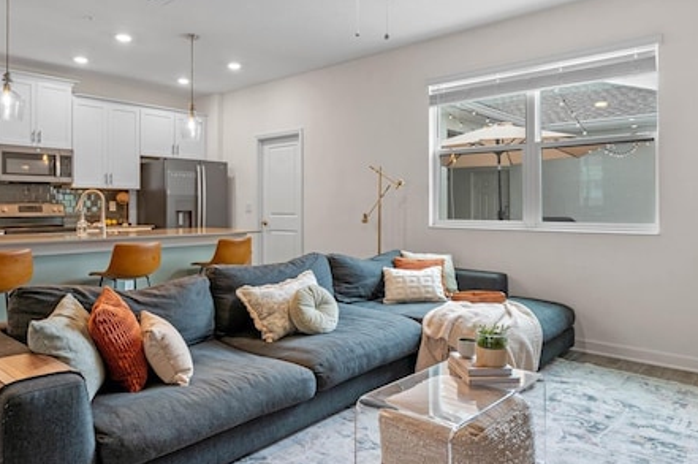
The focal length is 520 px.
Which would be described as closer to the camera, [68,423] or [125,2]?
[68,423]

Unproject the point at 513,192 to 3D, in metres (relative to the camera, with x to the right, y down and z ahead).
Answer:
(1.45, -0.35, 4.56)

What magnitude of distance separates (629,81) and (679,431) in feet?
8.18

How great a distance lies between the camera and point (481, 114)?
4746 mm

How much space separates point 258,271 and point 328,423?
1033 millimetres

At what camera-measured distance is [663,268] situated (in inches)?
146

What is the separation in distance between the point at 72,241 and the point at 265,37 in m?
2.49

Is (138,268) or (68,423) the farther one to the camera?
(138,268)

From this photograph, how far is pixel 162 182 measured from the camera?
6.53 metres

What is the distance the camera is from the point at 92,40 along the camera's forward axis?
4.95 metres

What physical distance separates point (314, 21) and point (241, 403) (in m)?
3.34

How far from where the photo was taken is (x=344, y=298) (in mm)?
4083

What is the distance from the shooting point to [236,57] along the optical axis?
551 cm

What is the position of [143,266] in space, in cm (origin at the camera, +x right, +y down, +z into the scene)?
(-163, 27, 412)

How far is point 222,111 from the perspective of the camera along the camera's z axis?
7.30 metres

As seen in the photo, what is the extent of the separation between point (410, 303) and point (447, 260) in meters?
0.64

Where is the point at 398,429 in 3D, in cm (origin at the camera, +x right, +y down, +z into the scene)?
(20, 80, 214)

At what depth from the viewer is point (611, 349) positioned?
3982 millimetres

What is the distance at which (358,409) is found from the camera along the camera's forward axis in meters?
2.16

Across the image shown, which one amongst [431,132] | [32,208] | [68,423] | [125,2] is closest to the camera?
[68,423]

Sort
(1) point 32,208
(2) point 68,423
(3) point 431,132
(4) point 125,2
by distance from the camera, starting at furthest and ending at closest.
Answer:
(1) point 32,208 → (3) point 431,132 → (4) point 125,2 → (2) point 68,423

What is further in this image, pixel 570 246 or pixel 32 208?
pixel 32 208

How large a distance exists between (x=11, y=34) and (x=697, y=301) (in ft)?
20.1
